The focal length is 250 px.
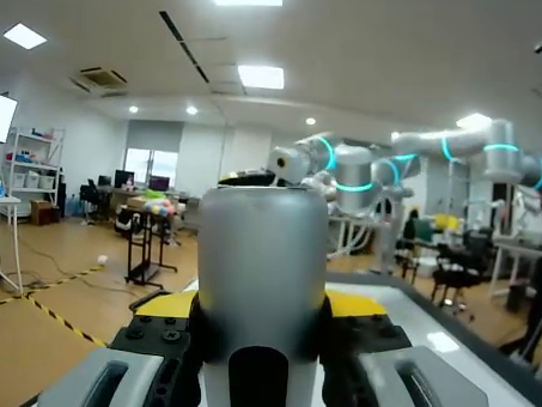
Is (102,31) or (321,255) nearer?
(321,255)

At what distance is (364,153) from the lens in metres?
0.63

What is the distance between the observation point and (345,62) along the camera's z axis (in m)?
2.54

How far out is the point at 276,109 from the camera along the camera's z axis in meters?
4.18

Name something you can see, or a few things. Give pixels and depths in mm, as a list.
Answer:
- probe (260,271): 80 mm

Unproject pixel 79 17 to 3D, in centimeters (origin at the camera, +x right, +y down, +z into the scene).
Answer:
(-204.3, -192.4, 153.4)

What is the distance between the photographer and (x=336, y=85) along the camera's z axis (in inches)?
124.64

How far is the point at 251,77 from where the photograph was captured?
3156 mm

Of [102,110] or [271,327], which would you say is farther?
[102,110]

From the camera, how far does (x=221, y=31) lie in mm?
2167

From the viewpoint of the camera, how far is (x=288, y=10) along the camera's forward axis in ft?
5.80

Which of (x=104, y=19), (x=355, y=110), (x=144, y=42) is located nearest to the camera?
(x=104, y=19)

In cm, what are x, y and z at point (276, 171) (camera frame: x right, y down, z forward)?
(1.4, -7.1, 56.6)

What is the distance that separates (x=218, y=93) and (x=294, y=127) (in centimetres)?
178.0

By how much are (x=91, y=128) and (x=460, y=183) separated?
25.745ft

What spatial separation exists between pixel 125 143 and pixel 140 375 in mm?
6200

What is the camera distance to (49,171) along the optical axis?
10.970 ft

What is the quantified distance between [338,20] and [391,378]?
8.302ft
